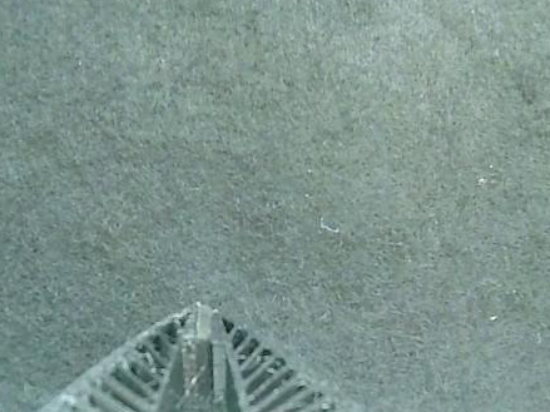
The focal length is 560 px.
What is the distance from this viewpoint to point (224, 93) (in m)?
0.15

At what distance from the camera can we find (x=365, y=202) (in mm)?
141

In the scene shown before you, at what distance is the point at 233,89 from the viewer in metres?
0.15

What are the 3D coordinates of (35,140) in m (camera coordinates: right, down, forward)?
(-0.060, -0.016, 0.142)

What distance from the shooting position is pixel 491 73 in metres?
0.15

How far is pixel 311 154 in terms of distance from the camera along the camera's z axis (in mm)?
144

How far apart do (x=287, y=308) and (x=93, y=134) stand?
0.215 ft

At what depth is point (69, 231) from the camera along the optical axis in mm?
138

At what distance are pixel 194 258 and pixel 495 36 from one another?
95mm

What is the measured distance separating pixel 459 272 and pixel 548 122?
0.04 metres

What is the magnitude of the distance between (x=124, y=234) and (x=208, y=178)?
0.082 feet

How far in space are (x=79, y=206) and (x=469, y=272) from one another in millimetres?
97

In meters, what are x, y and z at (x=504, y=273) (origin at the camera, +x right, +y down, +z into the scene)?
(0.055, 0.016, 0.139)

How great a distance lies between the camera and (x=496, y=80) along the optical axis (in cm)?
14.8

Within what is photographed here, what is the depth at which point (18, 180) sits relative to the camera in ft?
0.46

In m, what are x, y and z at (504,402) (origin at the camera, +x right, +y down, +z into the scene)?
(0.054, 0.046, 0.133)

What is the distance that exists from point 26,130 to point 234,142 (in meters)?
0.05

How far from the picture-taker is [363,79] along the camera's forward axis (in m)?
0.15
